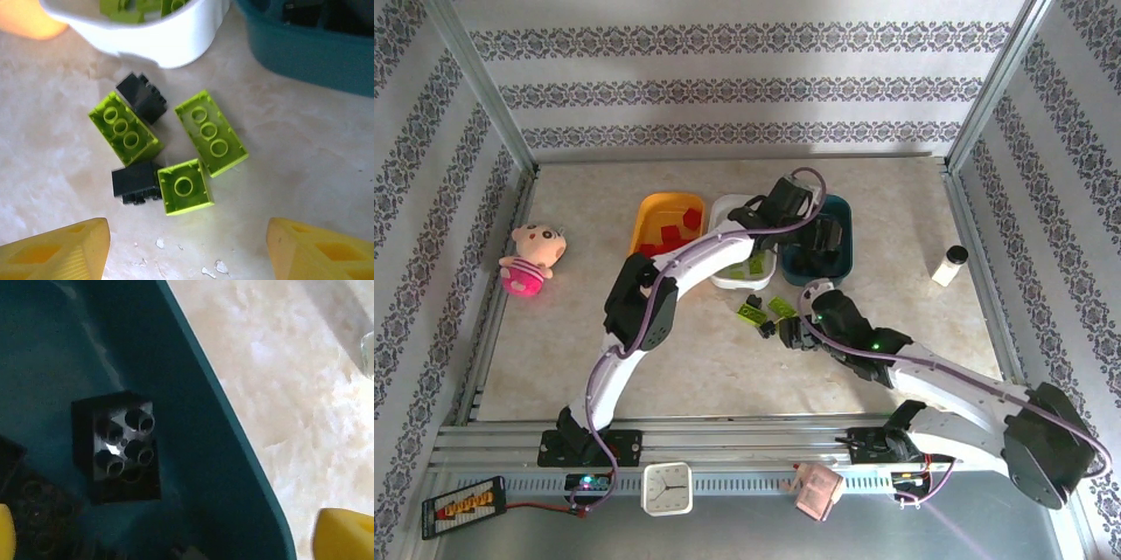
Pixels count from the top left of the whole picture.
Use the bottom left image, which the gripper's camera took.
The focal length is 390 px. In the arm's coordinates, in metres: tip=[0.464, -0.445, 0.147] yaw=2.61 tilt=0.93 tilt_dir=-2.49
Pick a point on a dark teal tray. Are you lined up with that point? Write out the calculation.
Dark teal tray: pixel (176, 370)
Where the gripper would land if lowered straight down: (62, 532)
Gap right in the picture: about 0.040 m
Gap up in the picture: about 0.074 m
Picture right, in the arm's axes = (cos(yaw), sin(yaw)) = (cos(2.61), sin(2.61)) = (-0.862, 0.507)
Picture up, in the arm's axes = (-sin(yaw), cos(yaw)) = (-0.507, -0.862)
Move = gap right * picture right + gap up * picture up = 0.040 * (-0.862, 0.507) + 0.074 * (-0.507, -0.862) = (-0.072, -0.044) m
New position = tip + move = (0.464, -0.445) + (-0.072, -0.044) = (0.392, -0.489) m
Length of the move = sqrt((-0.072)^2 + (-0.044)^2) = 0.084 m
Lined up (within 0.02 m)? 0.084 >= 0.02, so no
